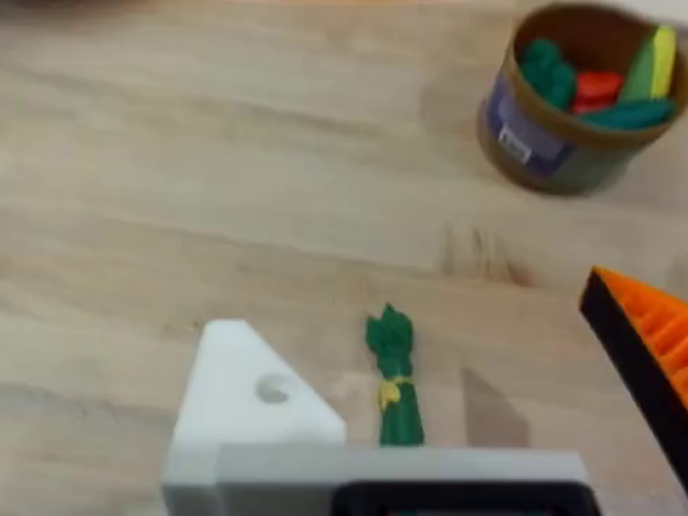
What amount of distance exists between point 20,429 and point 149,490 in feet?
0.32

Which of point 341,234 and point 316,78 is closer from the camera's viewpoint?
point 341,234

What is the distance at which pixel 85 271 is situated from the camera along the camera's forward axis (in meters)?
0.40

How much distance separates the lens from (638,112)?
37.0 cm

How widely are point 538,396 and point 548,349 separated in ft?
0.12

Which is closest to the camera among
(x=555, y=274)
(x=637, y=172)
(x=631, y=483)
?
(x=631, y=483)

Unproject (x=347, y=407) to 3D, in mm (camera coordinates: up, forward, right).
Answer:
(-105, 366, 3)

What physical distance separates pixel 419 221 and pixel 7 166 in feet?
1.12

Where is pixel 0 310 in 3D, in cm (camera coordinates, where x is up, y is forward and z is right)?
(-3.8, 37.9, -25.0)

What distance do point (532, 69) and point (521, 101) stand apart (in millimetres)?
43

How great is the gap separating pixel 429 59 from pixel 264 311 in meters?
0.30

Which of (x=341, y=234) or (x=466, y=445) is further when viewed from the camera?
(x=341, y=234)

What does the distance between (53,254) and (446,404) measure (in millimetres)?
316

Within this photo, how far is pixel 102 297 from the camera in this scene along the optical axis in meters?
0.39

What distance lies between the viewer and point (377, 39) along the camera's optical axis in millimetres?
521

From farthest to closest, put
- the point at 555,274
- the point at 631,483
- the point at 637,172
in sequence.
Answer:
the point at 637,172 > the point at 555,274 > the point at 631,483

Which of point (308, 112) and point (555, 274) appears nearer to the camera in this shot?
point (555, 274)

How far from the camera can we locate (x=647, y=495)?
354mm

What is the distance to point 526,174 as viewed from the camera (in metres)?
0.43

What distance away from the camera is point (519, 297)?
40.8 centimetres

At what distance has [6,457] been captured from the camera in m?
0.34

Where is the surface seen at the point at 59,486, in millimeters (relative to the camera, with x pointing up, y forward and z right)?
(-148, 336, -184)

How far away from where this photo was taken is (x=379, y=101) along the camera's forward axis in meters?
0.49
